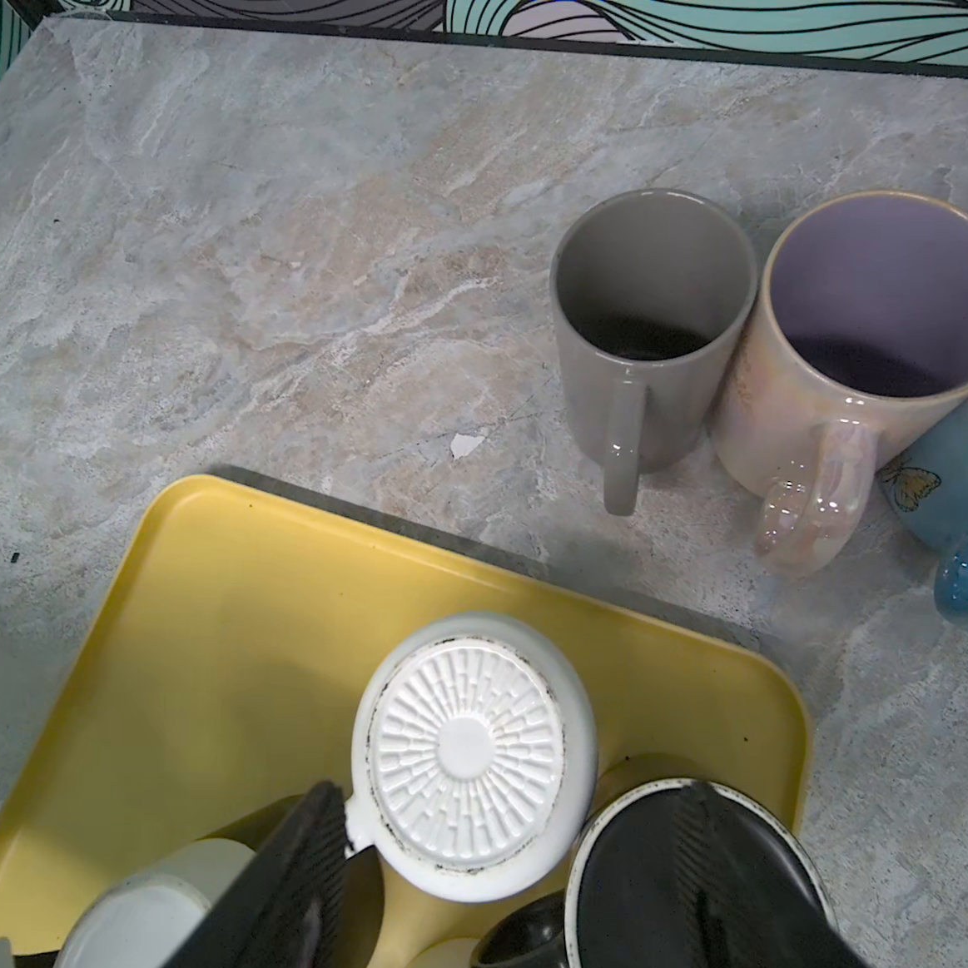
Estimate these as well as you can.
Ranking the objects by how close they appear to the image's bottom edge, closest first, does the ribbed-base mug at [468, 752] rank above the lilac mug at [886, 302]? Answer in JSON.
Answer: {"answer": "yes"}
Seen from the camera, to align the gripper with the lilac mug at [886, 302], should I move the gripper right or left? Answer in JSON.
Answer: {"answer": "right"}
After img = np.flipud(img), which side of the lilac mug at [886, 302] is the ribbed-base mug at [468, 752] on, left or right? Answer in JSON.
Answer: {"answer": "left"}
